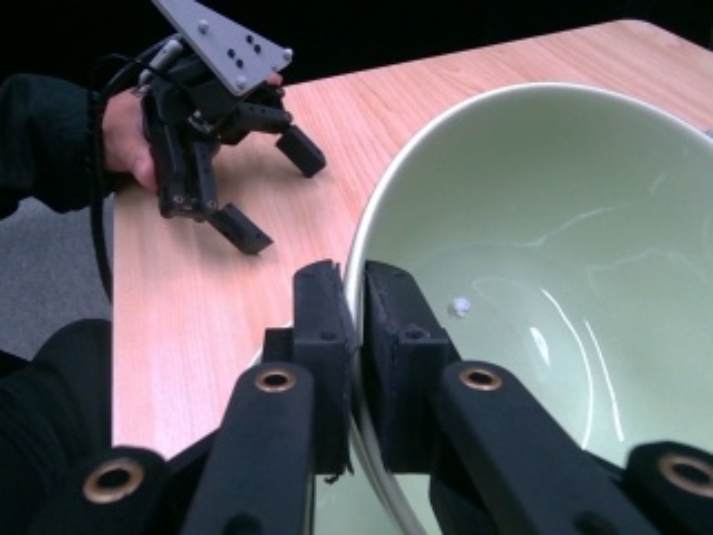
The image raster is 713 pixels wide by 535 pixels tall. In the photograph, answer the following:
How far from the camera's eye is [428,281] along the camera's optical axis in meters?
0.171

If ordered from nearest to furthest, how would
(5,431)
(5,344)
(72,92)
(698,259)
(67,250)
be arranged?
(698,259) → (5,431) → (72,92) → (5,344) → (67,250)

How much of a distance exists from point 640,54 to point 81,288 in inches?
47.57

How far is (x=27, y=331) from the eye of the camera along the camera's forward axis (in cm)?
107.8

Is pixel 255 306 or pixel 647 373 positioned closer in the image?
pixel 647 373

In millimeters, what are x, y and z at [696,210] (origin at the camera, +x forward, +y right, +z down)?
(147, 96, -16)

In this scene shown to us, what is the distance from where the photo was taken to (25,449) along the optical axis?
273mm

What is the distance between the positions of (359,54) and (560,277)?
961mm

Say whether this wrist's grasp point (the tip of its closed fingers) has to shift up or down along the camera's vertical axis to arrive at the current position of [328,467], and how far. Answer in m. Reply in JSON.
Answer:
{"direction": "down", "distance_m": 0.025}

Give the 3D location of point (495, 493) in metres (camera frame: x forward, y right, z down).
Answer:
(0.054, 0.015, 0.025)

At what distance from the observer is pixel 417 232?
0.526ft

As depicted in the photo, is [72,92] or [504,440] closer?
[504,440]

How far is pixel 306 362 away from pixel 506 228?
0.393 feet

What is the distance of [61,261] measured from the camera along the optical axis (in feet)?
4.038

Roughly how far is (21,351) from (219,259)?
99.9 cm

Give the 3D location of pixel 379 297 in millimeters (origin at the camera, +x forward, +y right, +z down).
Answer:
(88, 4, 5)

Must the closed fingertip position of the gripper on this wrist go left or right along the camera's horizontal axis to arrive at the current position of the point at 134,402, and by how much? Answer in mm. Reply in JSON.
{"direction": "left", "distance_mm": 120}

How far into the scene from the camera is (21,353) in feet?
3.392

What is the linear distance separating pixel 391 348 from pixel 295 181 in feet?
1.086

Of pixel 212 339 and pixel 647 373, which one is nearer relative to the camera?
pixel 647 373

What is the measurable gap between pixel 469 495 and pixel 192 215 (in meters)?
0.271

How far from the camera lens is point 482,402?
65 millimetres

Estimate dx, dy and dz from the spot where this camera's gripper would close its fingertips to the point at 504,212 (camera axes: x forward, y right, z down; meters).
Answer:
(0.059, 0.052, -0.025)

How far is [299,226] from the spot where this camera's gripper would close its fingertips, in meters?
0.248

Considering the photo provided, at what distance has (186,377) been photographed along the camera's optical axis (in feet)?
0.875

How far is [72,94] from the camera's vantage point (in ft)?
1.129

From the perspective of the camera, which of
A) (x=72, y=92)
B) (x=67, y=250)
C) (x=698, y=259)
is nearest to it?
(x=698, y=259)
